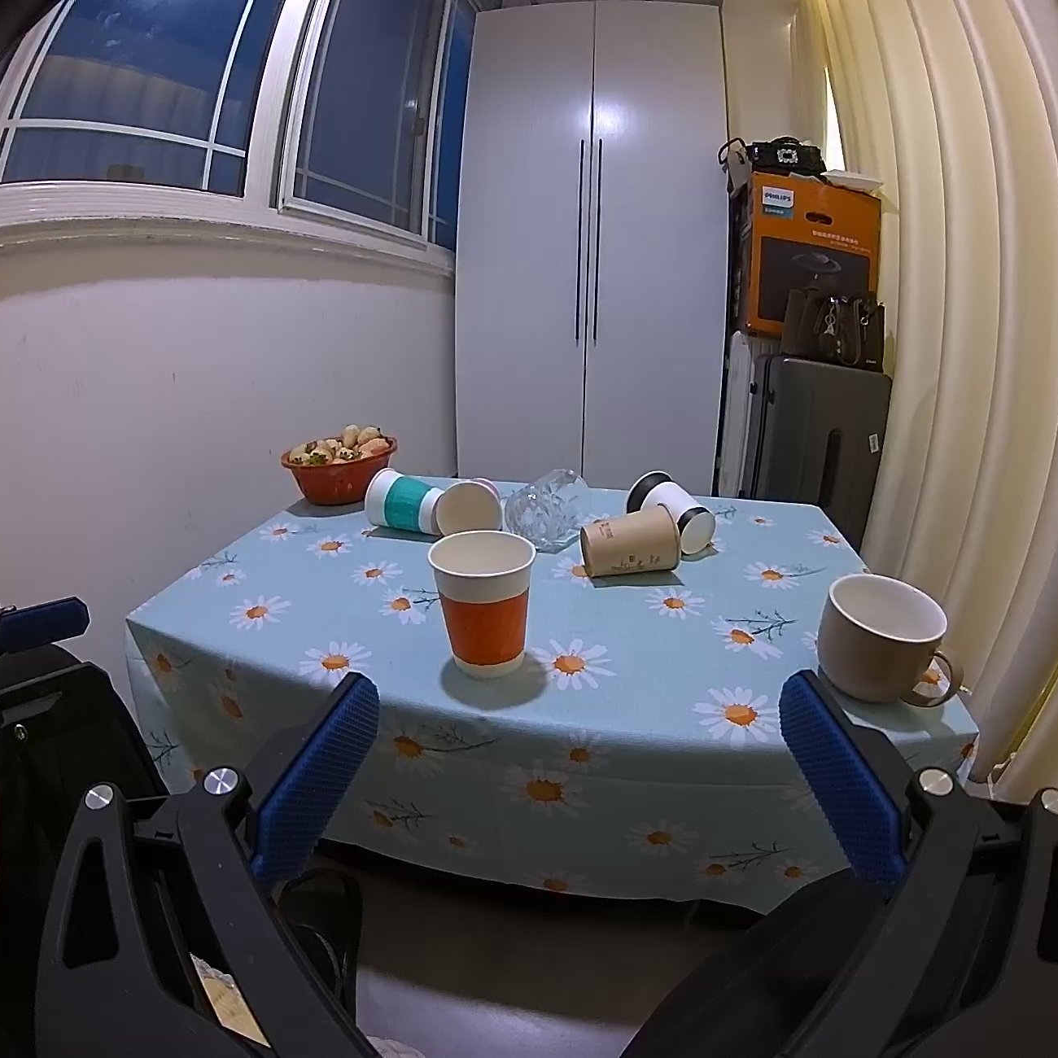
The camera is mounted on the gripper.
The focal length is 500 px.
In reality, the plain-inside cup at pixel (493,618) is 0.06 metres wide.
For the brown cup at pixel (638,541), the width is 0.06 metres.
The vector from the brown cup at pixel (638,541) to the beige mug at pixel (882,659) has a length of 0.26 metres.
